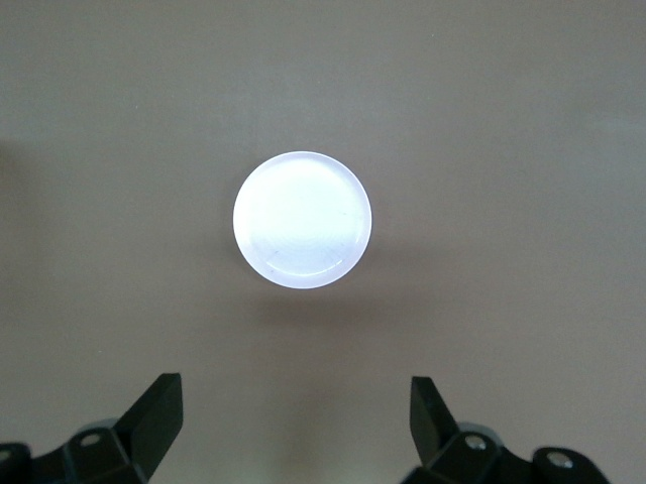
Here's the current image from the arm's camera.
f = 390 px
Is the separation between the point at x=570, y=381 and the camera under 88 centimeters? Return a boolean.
True
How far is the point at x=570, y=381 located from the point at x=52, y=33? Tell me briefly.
It's about 87.3 centimeters.
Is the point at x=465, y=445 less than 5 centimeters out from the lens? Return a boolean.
False
